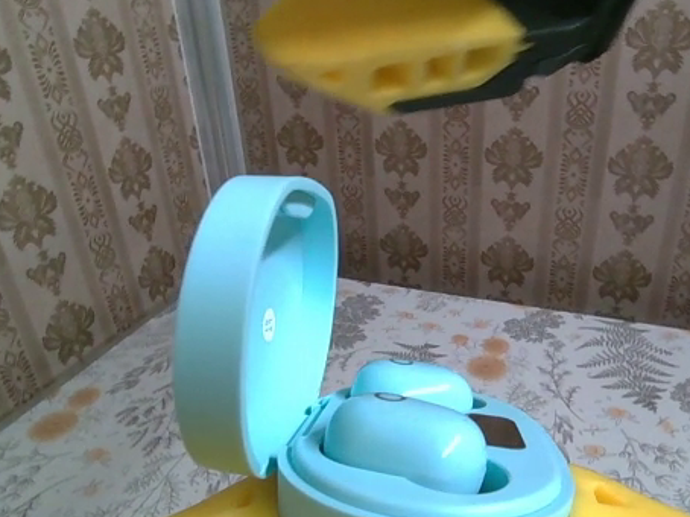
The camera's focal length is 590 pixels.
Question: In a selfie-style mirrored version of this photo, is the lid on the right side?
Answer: Yes.

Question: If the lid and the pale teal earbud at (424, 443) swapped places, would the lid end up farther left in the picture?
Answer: No.

